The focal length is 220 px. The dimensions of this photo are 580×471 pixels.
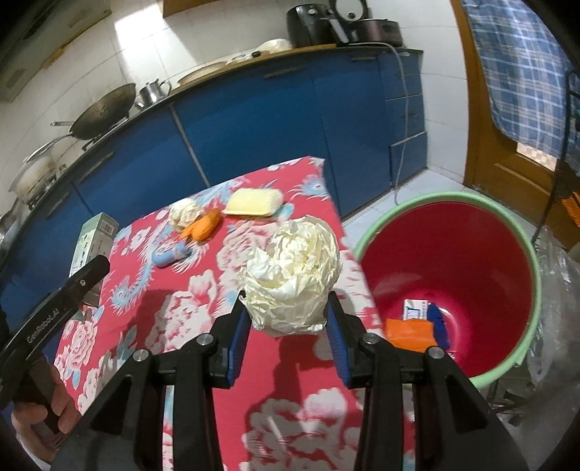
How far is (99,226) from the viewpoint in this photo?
0.491 ft

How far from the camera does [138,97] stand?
2.340 ft

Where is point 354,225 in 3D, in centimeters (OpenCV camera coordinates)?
(31.7, -7.2, 104.1)

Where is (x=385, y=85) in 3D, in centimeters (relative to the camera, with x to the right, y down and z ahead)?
(44.2, -70.5, 76.4)

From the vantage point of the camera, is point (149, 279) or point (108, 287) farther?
point (108, 287)

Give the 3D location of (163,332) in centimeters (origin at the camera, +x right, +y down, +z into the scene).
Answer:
(-13.9, 10.2, 20.3)

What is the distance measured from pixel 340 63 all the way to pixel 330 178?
1.603 feet

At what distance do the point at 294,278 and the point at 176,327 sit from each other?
0.181m

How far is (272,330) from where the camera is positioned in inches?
3.91

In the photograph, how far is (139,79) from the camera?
0.676 metres

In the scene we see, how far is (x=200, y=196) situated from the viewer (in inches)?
16.88

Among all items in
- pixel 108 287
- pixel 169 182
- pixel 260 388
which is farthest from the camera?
pixel 169 182

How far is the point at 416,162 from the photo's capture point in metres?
1.122

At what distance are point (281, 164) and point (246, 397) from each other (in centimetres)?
38.7

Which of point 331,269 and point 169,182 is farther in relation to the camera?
point 169,182

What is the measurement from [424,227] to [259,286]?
286mm

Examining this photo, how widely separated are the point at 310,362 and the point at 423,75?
1.421 m

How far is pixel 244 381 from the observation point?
0.147 m

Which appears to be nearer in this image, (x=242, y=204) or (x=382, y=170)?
(x=242, y=204)

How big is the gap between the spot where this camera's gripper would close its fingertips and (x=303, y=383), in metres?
0.067

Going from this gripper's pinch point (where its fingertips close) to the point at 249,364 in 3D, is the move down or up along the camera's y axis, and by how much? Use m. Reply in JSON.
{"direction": "down", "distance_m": 0.064}

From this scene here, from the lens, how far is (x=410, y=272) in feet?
1.173

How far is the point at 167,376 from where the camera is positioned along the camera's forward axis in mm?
61

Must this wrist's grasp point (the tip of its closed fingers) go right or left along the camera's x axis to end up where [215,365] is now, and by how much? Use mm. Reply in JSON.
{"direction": "left", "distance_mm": 27}

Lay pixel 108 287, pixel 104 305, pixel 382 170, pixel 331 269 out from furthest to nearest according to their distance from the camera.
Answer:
pixel 382 170 > pixel 108 287 > pixel 104 305 > pixel 331 269

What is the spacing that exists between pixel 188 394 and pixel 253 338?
0.134 meters

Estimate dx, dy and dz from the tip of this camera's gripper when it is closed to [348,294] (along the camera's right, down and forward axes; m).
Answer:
(0.049, 0.009, 0.049)
